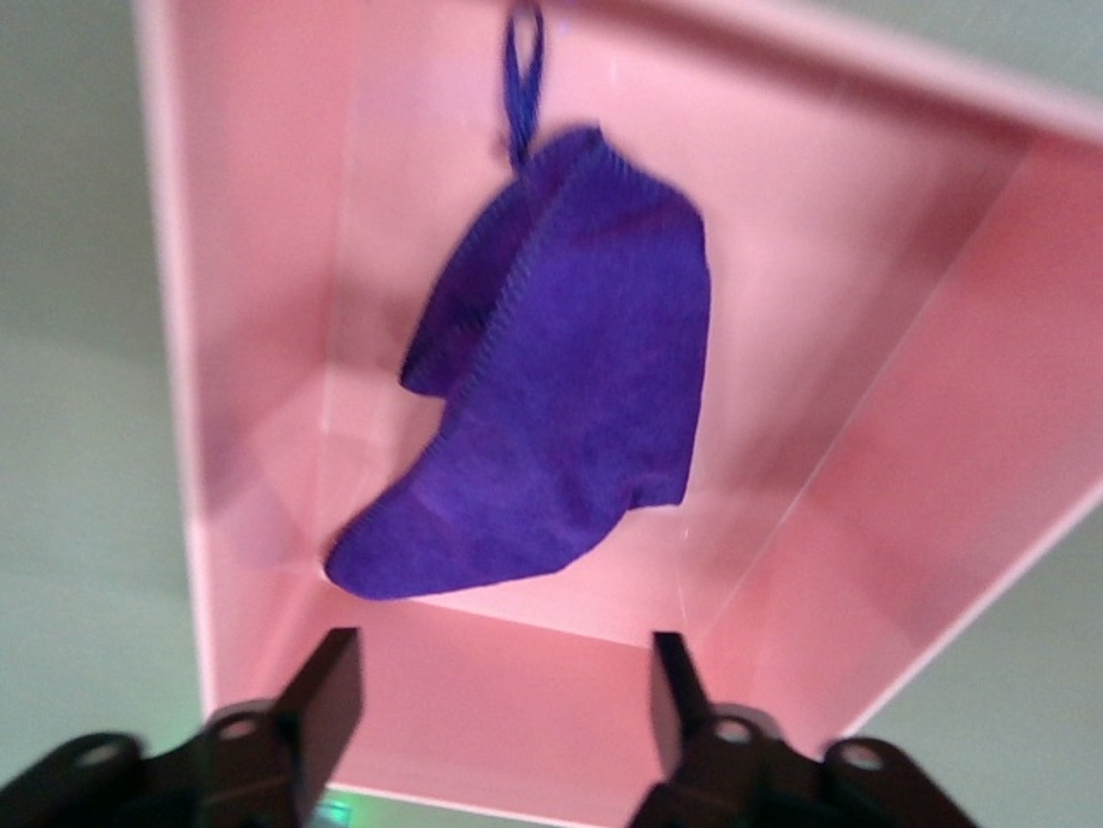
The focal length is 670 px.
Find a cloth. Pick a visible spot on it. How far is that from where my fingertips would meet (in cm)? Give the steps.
Where the fingertips would meet: at (511, 659), depth ≈ 16.4 cm
Cloth: at (552, 382), depth ≈ 23.6 cm
Ahead = object depth − fingertip depth = 23.6 − 16.4 = 7.2 cm
Right of the fingertips ≈ 1.0 cm
Down from the fingertips ≈ -7.2 cm
Total distance = √(ahead² + right² + down²) = √(7.2² + 1.0² + (-7.2)²) = 10.2 cm
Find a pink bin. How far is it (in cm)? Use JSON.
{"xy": [933, 432], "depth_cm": 23.4}
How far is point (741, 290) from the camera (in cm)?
25.4
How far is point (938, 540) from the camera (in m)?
0.219
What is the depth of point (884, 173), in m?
0.226
